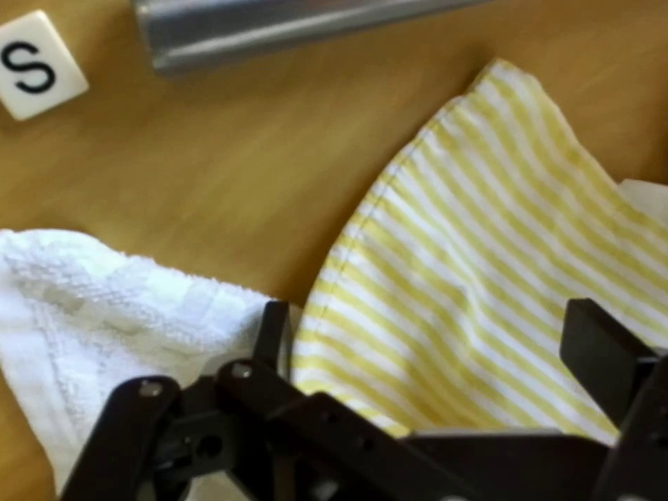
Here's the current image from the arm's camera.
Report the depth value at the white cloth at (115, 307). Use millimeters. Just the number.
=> 136
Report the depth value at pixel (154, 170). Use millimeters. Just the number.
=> 138
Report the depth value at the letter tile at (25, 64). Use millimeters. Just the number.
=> 114
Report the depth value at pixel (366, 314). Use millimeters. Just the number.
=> 172
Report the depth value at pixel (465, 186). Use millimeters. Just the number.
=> 170
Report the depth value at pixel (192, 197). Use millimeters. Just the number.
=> 146
